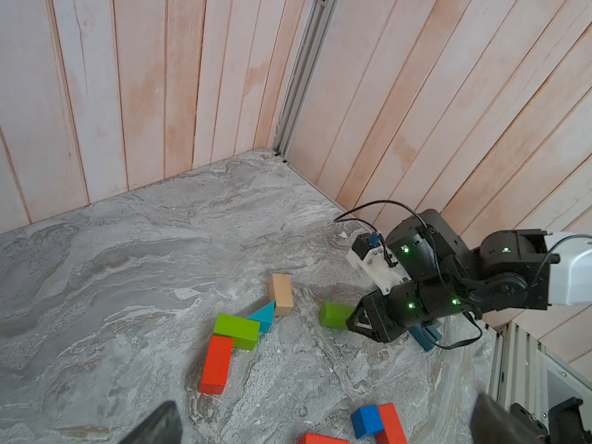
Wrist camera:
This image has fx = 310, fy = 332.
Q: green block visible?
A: yep
